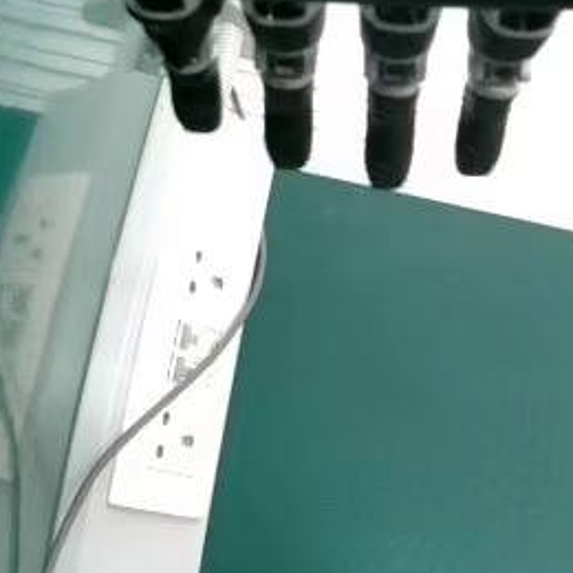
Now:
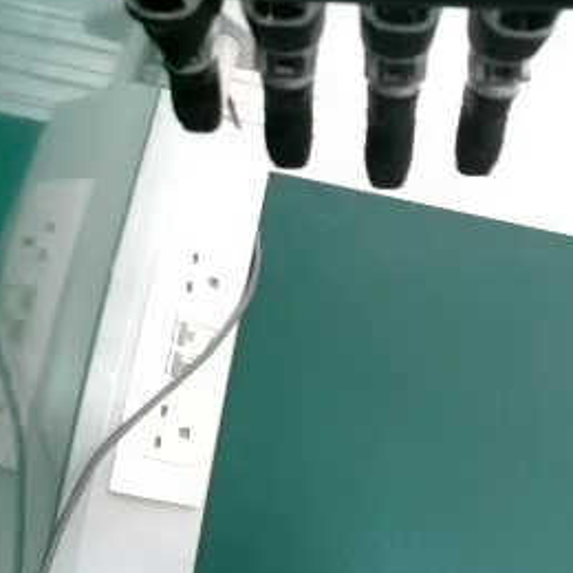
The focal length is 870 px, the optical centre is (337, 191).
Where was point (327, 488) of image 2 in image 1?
[336, 497]
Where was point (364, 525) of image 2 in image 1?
[375, 536]
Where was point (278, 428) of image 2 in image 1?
[285, 435]
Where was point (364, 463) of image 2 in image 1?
[375, 472]
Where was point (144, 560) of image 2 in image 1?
out of view
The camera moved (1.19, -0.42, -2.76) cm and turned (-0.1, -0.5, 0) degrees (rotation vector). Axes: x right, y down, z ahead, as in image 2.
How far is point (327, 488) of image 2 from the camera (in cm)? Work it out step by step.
Same point in image 1: (336, 497)
Lens distortion: too large to triangulate
Estimated depth ≈ 59.5 cm
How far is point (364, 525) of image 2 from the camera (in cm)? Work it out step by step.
Same point in image 1: (375, 536)
Lens distortion: too large to triangulate
Estimated depth ≈ 59.1 cm
